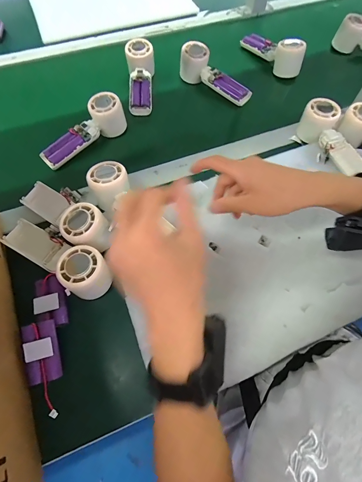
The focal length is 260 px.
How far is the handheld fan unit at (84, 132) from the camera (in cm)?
47.0
